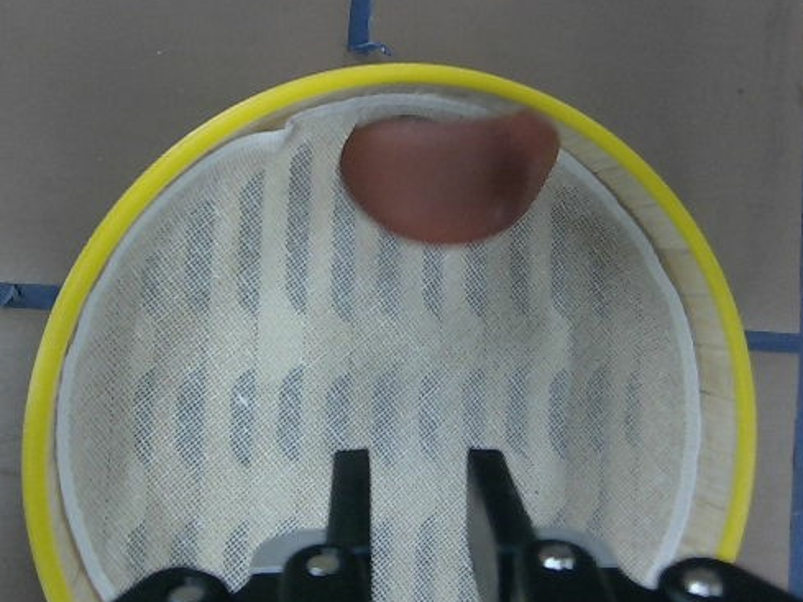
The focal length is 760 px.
* **Up/down (gripper camera) from the tool axis to the glossy reddish-brown bun at 432,181:** Up.
* **sideways offset of the glossy reddish-brown bun at 432,181 from fingertips:** Right by 0.5 inches.
